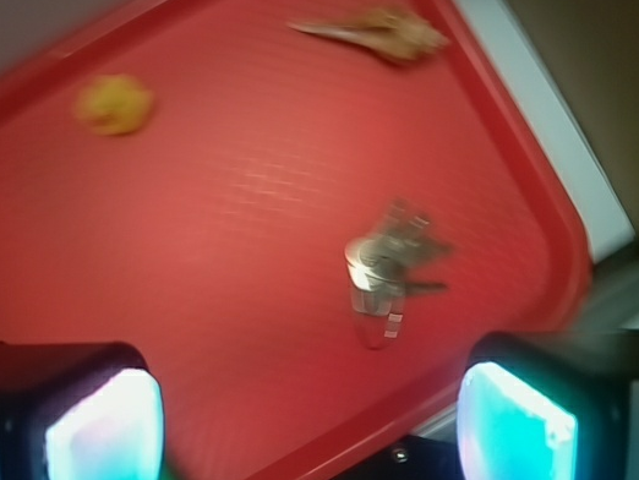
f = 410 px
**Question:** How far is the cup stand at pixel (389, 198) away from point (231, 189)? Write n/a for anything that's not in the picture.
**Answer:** n/a

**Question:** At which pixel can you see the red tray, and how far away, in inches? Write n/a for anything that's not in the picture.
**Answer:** (233, 255), 9.2 inches

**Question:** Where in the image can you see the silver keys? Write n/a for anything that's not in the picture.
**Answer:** (384, 268)

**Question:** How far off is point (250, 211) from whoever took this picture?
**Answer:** ~9.2 inches

